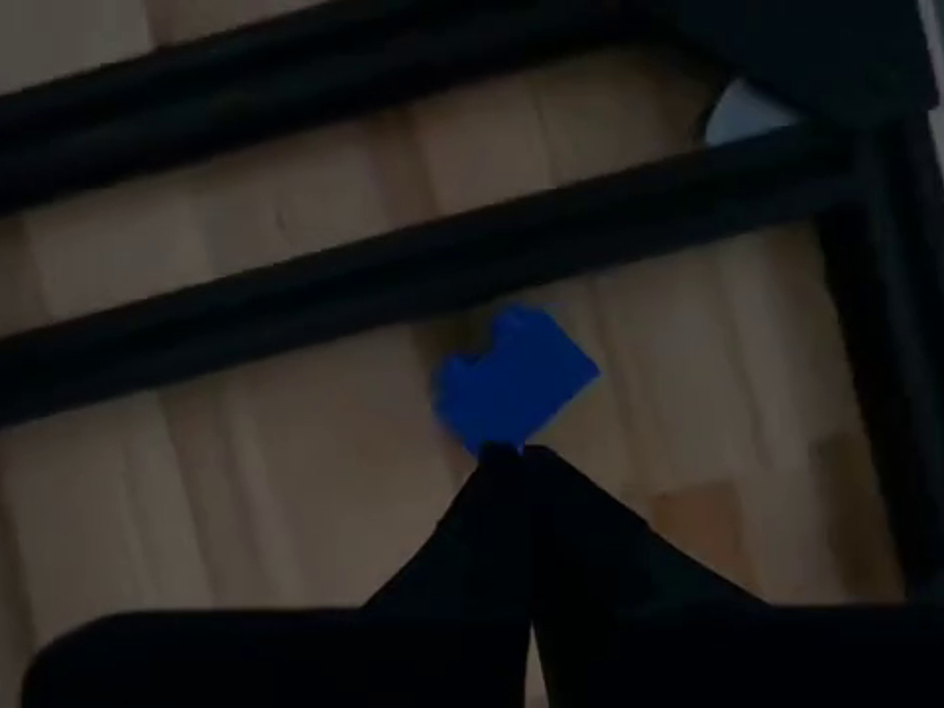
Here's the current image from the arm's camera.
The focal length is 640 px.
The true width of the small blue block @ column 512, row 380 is 2 cm.
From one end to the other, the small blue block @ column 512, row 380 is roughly 3 cm.
